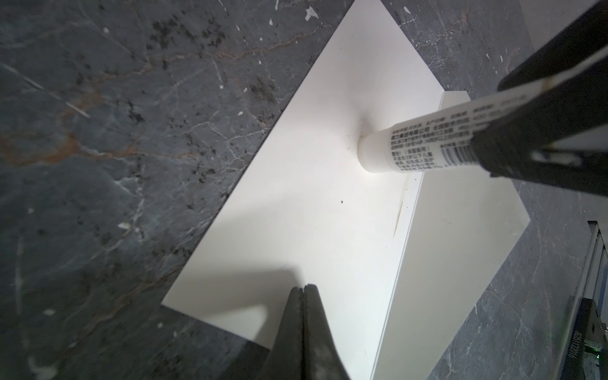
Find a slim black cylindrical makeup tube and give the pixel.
not in this picture

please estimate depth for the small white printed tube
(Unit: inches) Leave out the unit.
3.8

